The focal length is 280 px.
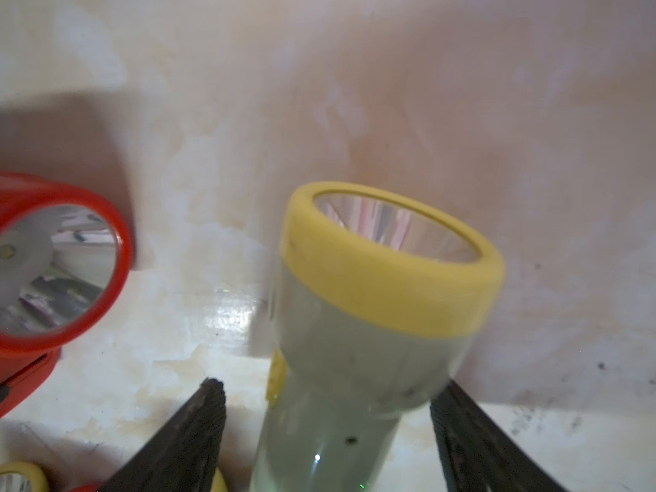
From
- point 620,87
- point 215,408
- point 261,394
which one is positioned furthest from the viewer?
point 261,394

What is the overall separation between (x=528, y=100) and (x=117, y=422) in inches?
7.92

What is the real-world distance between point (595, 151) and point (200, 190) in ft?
0.37

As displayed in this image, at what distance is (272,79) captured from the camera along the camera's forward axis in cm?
7.8

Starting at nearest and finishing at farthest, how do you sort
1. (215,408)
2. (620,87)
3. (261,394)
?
(620,87), (215,408), (261,394)

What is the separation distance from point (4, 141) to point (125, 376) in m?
0.10

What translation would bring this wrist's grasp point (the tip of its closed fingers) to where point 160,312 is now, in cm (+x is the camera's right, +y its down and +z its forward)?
(-6.7, -2.3, 1.3)

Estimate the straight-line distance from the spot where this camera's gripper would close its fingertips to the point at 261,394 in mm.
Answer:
33

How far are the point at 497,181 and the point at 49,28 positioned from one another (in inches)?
5.61

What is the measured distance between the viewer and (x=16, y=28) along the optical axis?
0.278 ft

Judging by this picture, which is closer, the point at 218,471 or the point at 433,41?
the point at 433,41

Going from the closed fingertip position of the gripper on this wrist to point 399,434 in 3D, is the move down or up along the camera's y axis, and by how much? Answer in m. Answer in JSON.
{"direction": "down", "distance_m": 0.020}

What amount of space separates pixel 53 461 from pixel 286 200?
7.70 inches

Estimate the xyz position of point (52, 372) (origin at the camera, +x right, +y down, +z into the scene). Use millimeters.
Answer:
(-130, 56, 131)

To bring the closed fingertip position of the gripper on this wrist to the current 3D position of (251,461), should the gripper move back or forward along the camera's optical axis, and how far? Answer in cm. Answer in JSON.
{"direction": "forward", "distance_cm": 3.0}

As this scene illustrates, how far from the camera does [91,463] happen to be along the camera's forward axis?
0.15 meters

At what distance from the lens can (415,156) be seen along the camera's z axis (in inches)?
3.06

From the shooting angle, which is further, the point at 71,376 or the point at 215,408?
the point at 71,376

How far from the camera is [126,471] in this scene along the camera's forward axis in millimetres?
63

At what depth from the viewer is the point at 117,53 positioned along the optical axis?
0.270ft

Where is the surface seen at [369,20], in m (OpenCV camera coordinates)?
(0.011, -0.055, 0.070)

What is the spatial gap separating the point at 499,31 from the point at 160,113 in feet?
0.32

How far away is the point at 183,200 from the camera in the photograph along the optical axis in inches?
3.69

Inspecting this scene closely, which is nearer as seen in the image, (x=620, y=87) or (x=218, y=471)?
(x=620, y=87)

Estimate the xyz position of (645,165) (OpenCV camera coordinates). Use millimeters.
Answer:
(81, -19, 70)

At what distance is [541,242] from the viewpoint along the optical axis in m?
0.08

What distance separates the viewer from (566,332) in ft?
0.28
